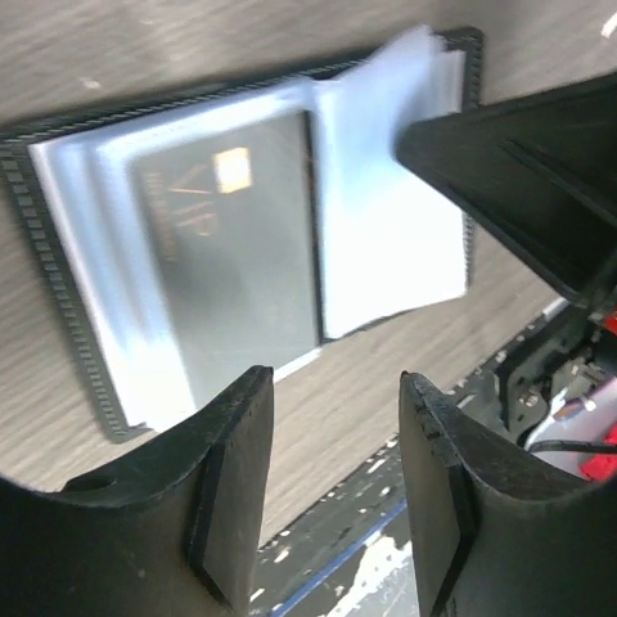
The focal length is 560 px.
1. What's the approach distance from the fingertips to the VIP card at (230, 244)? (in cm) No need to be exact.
4 cm
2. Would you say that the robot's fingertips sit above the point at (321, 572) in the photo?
yes
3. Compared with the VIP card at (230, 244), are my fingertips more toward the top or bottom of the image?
bottom
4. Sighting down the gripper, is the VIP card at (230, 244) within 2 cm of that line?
no
